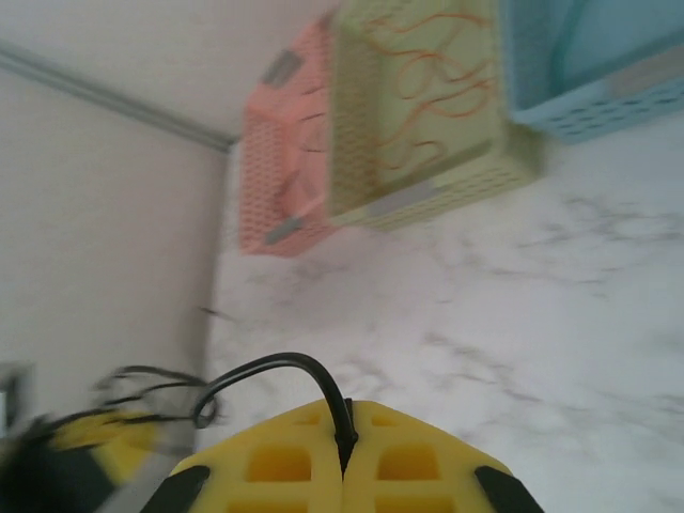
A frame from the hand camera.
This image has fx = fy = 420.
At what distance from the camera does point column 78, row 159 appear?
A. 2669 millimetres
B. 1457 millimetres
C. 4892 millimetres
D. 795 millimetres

D. 795 millimetres

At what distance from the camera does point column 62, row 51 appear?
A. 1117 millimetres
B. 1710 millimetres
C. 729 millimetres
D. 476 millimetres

C. 729 millimetres

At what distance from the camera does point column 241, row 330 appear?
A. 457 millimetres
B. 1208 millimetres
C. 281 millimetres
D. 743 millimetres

D. 743 millimetres

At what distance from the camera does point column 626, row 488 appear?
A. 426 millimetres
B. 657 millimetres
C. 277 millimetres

C. 277 millimetres

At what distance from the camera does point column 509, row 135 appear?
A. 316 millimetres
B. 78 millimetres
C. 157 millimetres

A. 316 millimetres

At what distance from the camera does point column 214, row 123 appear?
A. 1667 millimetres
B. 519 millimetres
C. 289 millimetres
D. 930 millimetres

D. 930 millimetres

